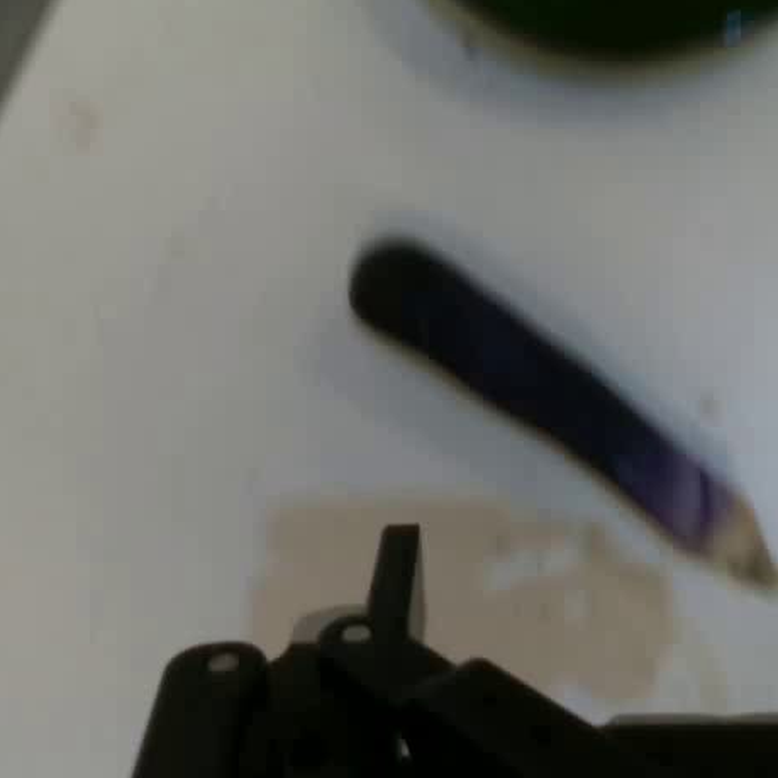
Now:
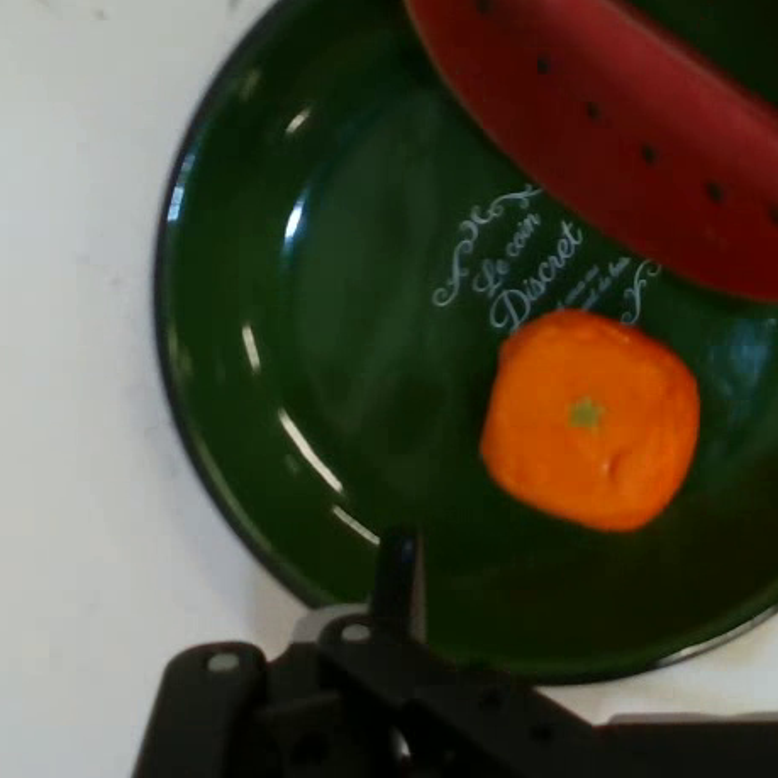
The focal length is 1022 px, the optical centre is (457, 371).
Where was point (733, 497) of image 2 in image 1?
out of view
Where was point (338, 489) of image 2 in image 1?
out of view
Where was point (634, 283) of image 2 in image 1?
out of view
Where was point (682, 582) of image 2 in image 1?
[699, 30]
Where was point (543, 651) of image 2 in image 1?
[592, 47]
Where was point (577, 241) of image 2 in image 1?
out of view
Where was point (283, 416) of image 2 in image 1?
out of view
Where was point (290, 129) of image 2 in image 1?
out of view
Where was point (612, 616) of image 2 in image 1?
[645, 41]
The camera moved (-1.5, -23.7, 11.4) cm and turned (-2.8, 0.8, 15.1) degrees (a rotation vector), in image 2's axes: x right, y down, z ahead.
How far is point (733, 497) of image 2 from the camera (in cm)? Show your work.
In image 1: out of view, so can't triangulate
Depth by eye ≈ 30.1 cm
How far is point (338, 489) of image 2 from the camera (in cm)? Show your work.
In image 1: out of view, so can't triangulate
Depth by eye ≈ 32.5 cm
